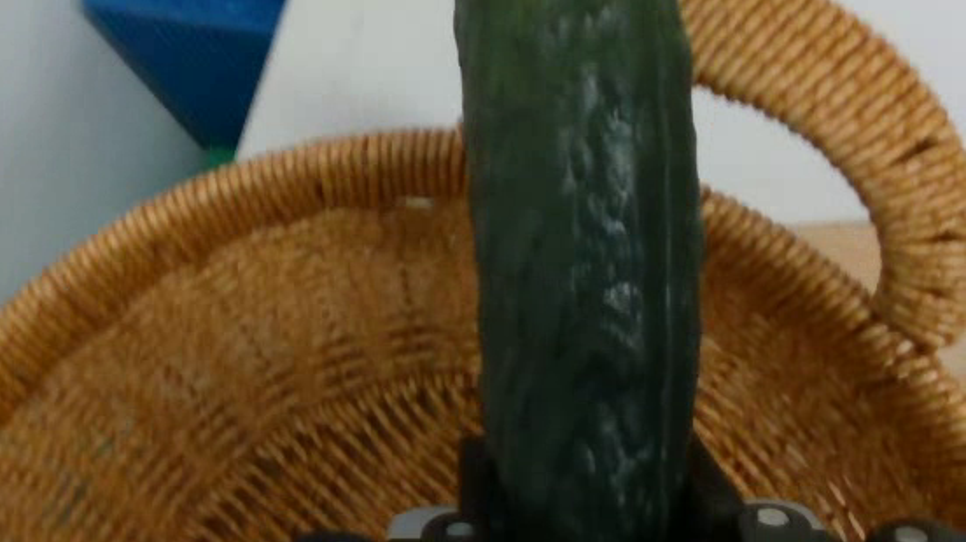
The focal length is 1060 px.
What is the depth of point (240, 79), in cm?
57.8
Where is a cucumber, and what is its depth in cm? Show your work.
Pixel: (581, 271)
Endpoints: (479, 294), (699, 279)
Apparent size = √((699 − 479)² + (294 − 279)²) = 221 px
True size ≈ 3.1 cm
Distance = focal length × true size ÷ apparent size = 1060 × 3.1 ÷ 221 = 14.9 cm
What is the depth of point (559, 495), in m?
0.15
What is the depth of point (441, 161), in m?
0.25
